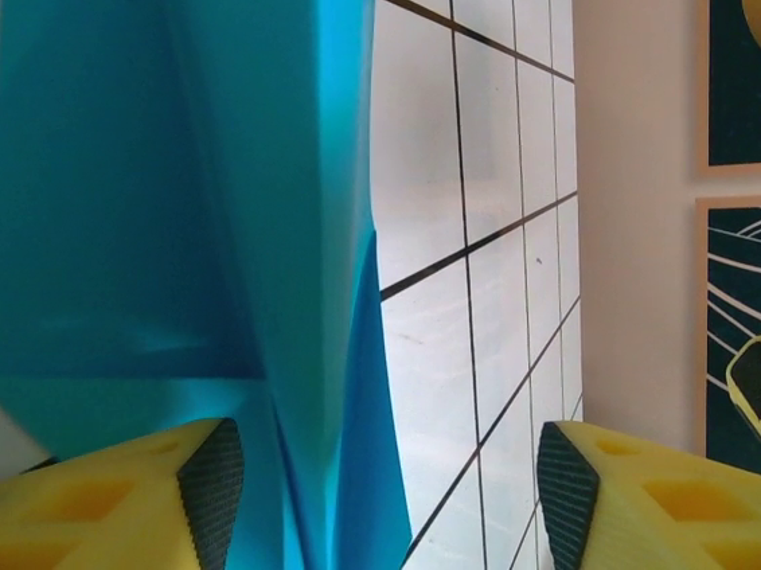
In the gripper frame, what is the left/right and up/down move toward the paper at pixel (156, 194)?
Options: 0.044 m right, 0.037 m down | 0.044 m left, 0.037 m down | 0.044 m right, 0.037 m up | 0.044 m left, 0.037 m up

0.044 m left, 0.037 m up

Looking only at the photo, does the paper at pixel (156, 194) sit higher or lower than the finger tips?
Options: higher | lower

higher

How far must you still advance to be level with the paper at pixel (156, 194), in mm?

25 mm.

